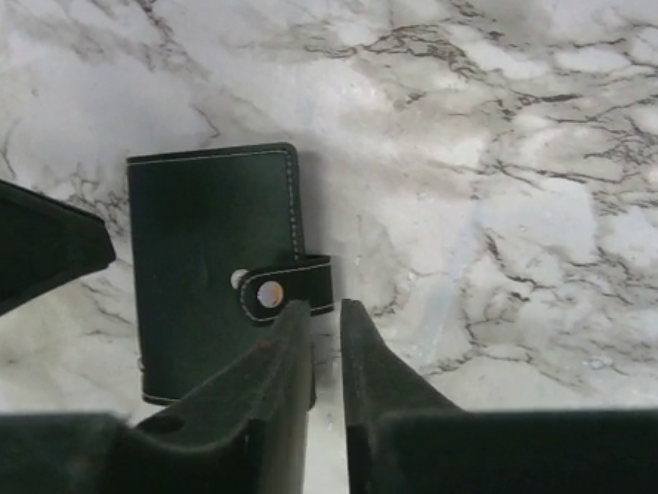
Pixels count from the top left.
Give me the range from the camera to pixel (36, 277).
170 mm
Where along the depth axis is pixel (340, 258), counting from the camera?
235 mm
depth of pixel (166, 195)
235 mm
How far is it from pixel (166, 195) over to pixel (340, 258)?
74 mm
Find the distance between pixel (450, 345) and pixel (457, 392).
19 mm
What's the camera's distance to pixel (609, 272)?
207 mm
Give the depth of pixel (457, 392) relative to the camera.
228 mm
